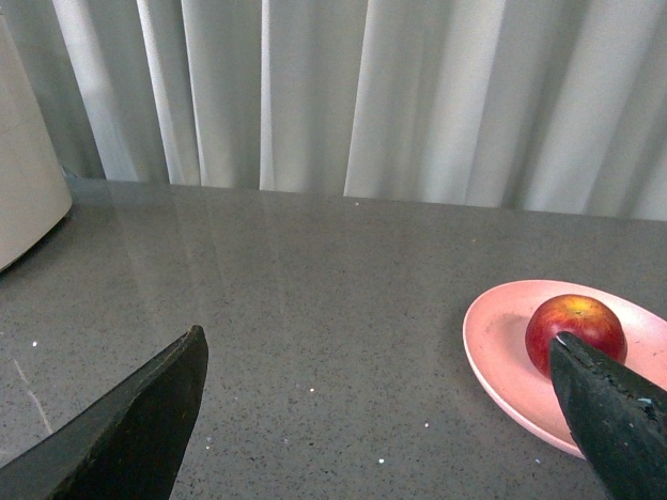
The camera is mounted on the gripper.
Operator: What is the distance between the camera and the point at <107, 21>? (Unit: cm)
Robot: Roughly 64.7 centimeters from the viewpoint.
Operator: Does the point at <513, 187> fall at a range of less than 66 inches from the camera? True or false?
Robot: true
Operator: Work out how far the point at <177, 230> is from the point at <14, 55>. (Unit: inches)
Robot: The distance is about 11.6 inches.
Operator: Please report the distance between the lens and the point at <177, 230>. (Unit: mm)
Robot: Estimated at 649 millimeters.
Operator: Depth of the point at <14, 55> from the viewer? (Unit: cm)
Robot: 53.9 centimeters, roughly.
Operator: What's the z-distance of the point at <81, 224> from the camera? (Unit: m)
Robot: I'd estimate 0.662 meters.
